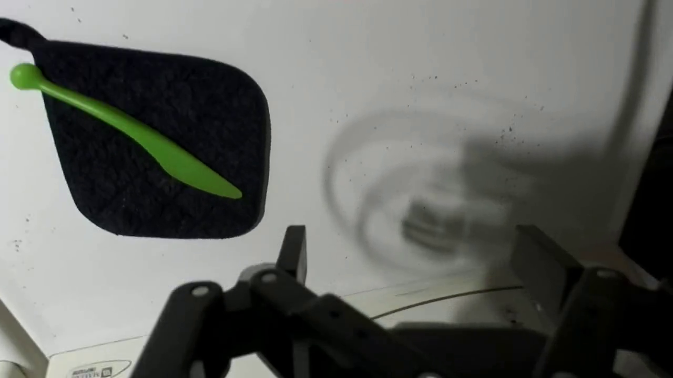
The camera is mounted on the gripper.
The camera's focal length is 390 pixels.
How far is the green plastic knife located at <136, 129> from the dark cloth located at <162, 210> in m?
I'd say 0.079 meters.
How far is the spot at <484, 304> to the spot at <636, 43> in m?
Approximately 0.292 meters.
Compared with the dark cloth located at <162, 210>, is the green plastic knife located at <136, 129> closer to the camera?
yes
Next: the spot at <564, 326> or the spot at <484, 304>, which is closer to the camera?
The spot at <564, 326> sits closer.
What's the depth of the spot at <516, 130> in this frame in m?
Roughly 0.370 meters.
